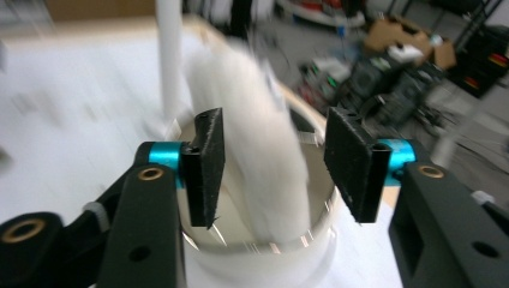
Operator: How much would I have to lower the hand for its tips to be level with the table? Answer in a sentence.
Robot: The tool tip's height over the table is 14.1 centimeters.
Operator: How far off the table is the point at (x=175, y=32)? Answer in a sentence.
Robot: Measured up from the table, the point at (x=175, y=32) is at 12.3 centimeters.
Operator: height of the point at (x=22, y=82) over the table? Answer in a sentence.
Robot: Relative to the table, the height of the point at (x=22, y=82) is 0.0 centimeters.
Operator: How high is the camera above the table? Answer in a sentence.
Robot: The camera is 22.2 centimeters above the table.
